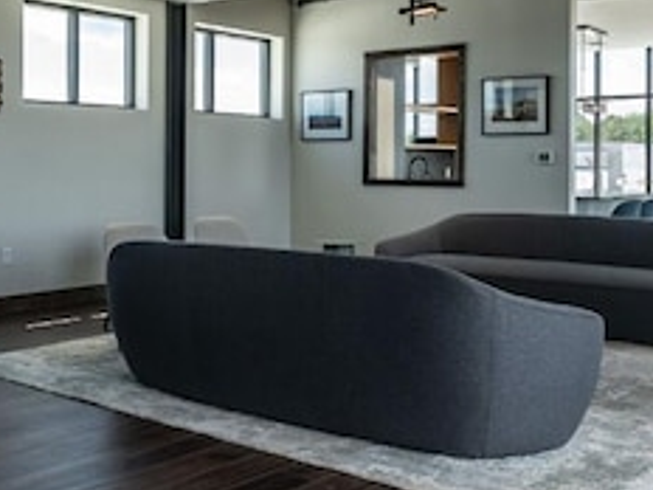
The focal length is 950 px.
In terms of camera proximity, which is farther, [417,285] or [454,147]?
[454,147]

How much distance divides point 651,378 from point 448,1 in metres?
5.08

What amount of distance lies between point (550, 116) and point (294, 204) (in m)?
3.18

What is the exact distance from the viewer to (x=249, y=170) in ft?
34.8

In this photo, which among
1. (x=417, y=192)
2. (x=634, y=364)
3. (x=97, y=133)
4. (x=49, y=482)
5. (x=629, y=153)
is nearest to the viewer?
(x=49, y=482)

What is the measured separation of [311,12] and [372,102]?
4.47ft

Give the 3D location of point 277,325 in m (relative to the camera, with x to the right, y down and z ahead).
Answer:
(-0.25, 0.38, 4.57)

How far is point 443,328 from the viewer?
410 cm

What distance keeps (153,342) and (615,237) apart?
4196 mm

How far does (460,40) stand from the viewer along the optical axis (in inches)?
390

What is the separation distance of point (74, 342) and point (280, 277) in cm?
266

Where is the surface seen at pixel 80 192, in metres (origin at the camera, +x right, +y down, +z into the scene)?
(-2.26, -0.47, 8.46)

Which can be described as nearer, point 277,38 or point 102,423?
point 102,423

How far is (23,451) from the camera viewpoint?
407cm

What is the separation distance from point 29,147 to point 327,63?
4.10 meters

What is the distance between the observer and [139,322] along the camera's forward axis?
16.9 feet

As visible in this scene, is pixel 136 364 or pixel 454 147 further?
pixel 454 147

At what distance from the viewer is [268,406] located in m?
4.74

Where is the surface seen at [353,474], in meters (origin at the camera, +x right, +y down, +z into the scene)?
(0.09, 0.93, 4.05)

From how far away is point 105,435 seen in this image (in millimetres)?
4386

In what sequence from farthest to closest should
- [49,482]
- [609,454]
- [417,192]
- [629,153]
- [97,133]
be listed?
[629,153] → [417,192] → [97,133] → [609,454] → [49,482]

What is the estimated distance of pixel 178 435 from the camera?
4464mm

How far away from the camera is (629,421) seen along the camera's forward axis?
5.09 meters
